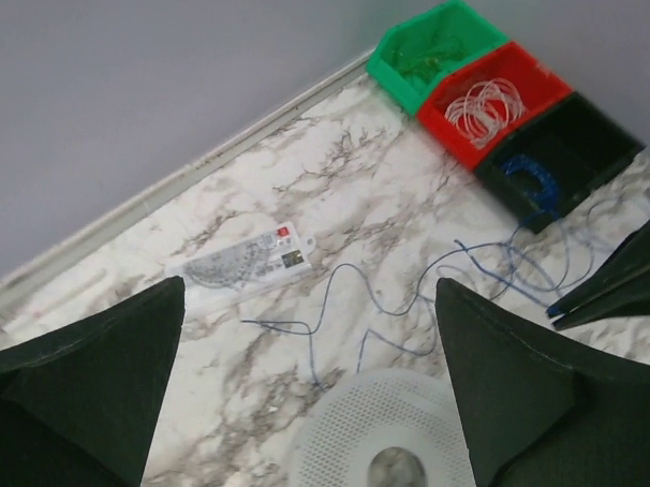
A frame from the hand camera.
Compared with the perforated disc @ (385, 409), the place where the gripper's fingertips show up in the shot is higher.
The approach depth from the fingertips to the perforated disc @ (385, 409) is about 0.05 m.
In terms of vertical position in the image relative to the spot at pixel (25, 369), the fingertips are further up.
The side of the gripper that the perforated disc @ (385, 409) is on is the right.
